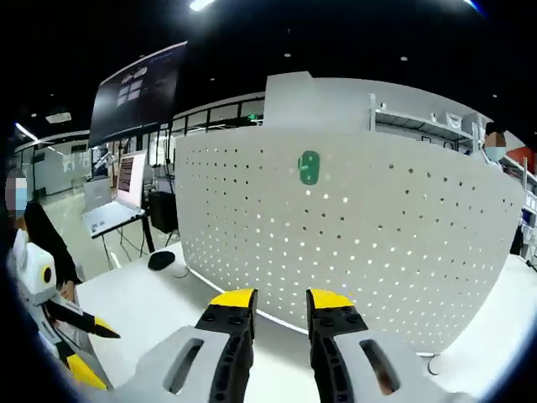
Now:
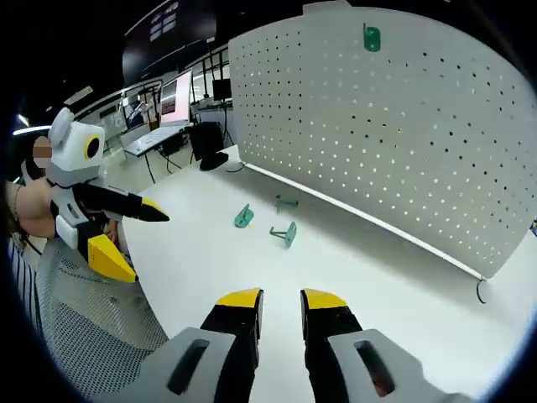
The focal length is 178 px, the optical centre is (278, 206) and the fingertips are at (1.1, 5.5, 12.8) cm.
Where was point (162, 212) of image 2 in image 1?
[113, 331]
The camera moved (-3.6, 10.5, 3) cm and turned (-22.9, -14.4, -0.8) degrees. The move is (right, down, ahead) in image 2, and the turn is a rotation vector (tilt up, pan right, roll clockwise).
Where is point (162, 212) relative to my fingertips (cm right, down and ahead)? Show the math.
Same point in image 1: (113, 331)
Lens distortion: too large to triangulate
Depth by eye ~ 20.2 cm
Right of the camera ~ -15.7 cm
Down from the camera ~ 0.9 cm
Offset = (right, down, depth) - fingertips = (-15.7, 0.9, 20.2) - (1.1, 5.5, 12.8) = (-16.8, -4.6, 7.4) cm
Between the fingers? no
